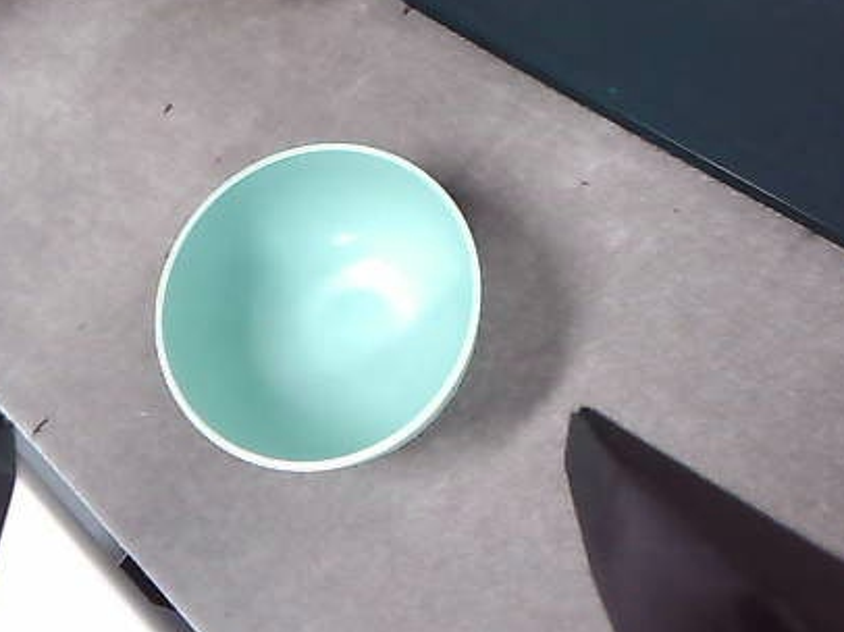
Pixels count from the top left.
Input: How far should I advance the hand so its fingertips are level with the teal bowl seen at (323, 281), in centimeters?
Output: The teal bowl seen at (323, 281) is 24.3 centimeters ahead.
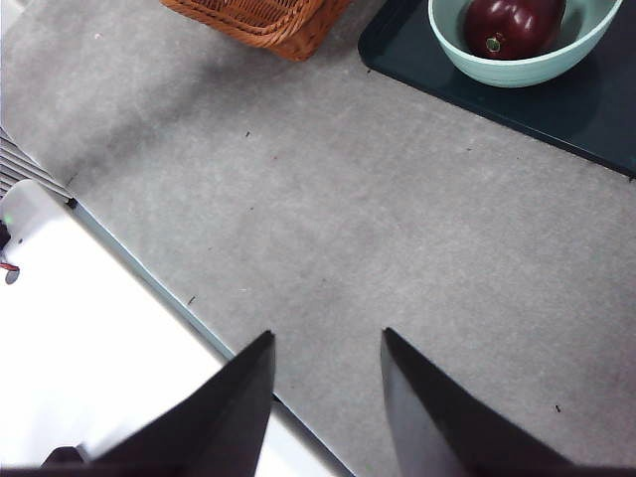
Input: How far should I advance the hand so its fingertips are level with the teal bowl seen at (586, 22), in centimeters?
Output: The teal bowl seen at (586, 22) is 24.5 centimeters ahead.
